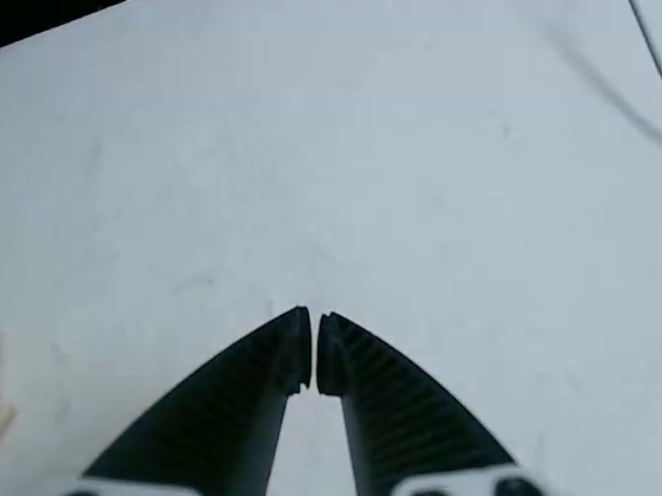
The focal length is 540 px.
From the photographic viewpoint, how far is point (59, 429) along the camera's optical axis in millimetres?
255

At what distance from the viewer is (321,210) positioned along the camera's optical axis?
0.972 ft

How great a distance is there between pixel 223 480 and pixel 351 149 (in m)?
0.25

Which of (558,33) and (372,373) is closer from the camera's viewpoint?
(372,373)

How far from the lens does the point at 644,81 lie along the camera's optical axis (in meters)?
0.32

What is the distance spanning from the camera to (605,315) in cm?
26.0

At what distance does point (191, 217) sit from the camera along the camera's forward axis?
0.30m

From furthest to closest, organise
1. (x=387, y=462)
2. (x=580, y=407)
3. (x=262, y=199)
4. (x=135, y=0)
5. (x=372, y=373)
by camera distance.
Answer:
(x=135, y=0)
(x=262, y=199)
(x=580, y=407)
(x=372, y=373)
(x=387, y=462)

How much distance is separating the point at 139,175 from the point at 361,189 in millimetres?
130

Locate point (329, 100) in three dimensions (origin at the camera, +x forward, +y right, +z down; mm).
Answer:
(329, -1, -90)

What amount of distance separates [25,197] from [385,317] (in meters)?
0.22

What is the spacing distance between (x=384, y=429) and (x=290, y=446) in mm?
163

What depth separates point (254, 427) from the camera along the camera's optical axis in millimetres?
95

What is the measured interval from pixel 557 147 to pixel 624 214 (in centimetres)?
5.1

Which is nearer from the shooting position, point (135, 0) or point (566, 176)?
point (566, 176)

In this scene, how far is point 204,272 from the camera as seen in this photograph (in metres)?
0.28

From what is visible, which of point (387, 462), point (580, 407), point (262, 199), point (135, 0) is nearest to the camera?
point (387, 462)

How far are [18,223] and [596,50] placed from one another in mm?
355

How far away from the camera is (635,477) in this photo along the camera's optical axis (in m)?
0.23

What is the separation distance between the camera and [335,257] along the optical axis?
0.28m

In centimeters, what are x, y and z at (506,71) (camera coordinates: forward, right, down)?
(32.8, 10.6, -10.7)

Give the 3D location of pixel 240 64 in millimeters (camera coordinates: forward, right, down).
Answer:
(345, -57, -117)

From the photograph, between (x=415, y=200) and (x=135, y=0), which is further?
(x=135, y=0)
